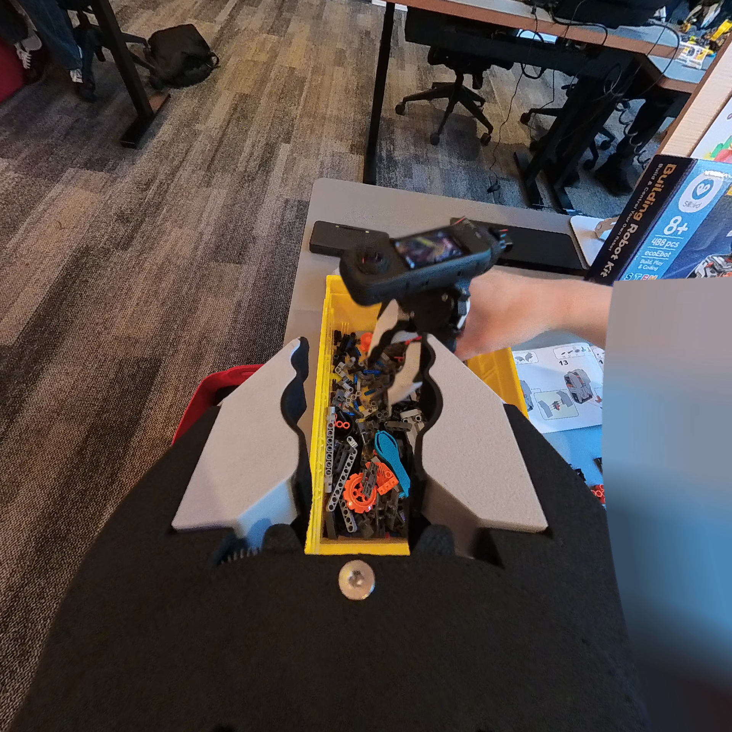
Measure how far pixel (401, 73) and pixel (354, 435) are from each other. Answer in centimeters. 328.2 centimeters
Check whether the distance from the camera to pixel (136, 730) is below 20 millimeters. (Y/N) N
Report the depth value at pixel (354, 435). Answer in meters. 0.369 meters
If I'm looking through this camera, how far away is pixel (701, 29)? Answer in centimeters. 151.5 centimeters
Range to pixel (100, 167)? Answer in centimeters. 154.6 centimeters
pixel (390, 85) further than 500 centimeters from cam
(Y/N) N
